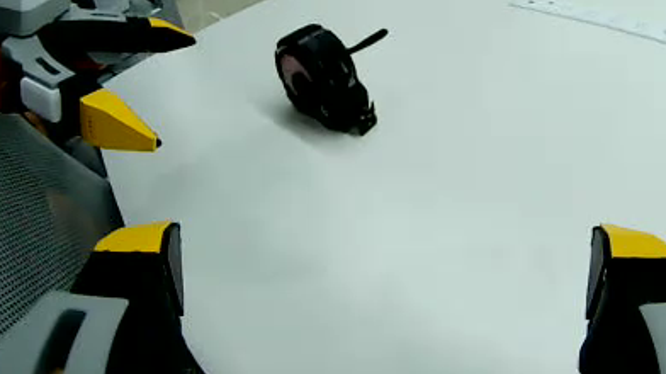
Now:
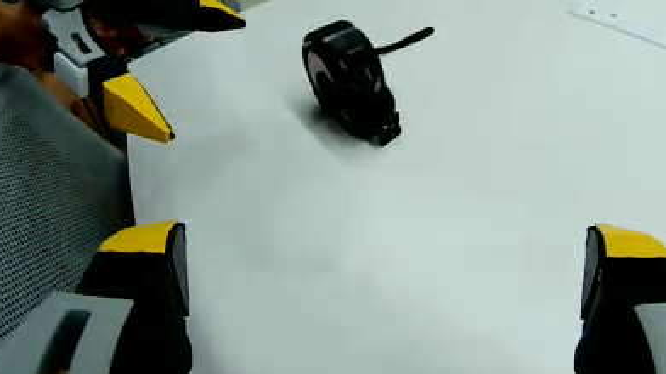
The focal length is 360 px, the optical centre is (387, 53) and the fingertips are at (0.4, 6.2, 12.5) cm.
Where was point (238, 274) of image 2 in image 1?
[230, 283]
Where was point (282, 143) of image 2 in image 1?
[262, 146]
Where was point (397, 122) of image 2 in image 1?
[372, 112]
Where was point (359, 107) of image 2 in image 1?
[336, 103]
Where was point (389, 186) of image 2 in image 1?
[372, 183]
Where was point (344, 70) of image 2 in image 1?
[321, 68]
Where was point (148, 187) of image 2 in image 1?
[137, 201]
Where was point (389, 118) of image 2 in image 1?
[365, 109]
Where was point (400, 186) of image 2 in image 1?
[381, 183]
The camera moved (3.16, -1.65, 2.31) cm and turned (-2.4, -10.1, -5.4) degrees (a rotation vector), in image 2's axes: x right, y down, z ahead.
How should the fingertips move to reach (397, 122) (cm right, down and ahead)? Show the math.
In image 1: (372, 112)
Lens distortion: small
With the camera's turn undone = (372, 112) rotated by (2.4, 10.1, 5.4) degrees = (431, 98)
Shift in x = 431 − 397 = 34 px
Pixels from centre = 431 − 387 = 44 px
Depth = (focal length × move right − pixels from centre × move ahead) ÷ shift = (360 × 3.16 − 44 × 2.31) ÷ 34 = (1137.6 − 101.64) ÷ 34 = 1035.96 ÷ 34 = 30.5 cm
Right of the camera = (x − centre x) × depth ÷ focal length = (397 − 387) × 30.5 ÷ 360 = 0.8 cm
Down from the camera = (y − centre y) × depth ÷ focal length = (122 − 53) × 30.5 ÷ 360 = 5.8 cm
Offset = (right, down, depth) − fingertips = (0.8, 5.8, 30.5) − (0.4, 6.2, 12.5) = (0.4, -0.4, 18.0) cm
Between the fingers? no
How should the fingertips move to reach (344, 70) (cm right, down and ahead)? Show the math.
In image 1: (321, 68)
Lens distortion: small
With the camera's turn undone = (321, 68) rotated by (2.4, 10.1, 5.4) degrees = (385, 50)
Shift in x = 385 − 344 = 41 px
Pixels from centre = 385 − 387 = -2 px
Depth = (focal length × move right − pixels from centre × move ahead) ÷ shift = (360 × 3.16 − (-2) × 2.31) ÷ 41 = (1137.6 − (-4.62)) ÷ 41 = 1142.22 ÷ 41 = 27.9 cm
Right of the camera = (x − centre x) × depth ÷ focal length = (344 − 387) × 27.9 ÷ 360 = -3.3 cm
Down from the camera = (y − centre y) × depth ÷ focal length = (70 − 53) × 27.9 ÷ 360 = 1.3 cm
Offset = (right, down, depth) − fingertips = (-3.3, 1.3, 27.9) − (0.4, 6.2, 12.5) = (-3.7, -4.9, 15.4) cm
Between the fingers? no
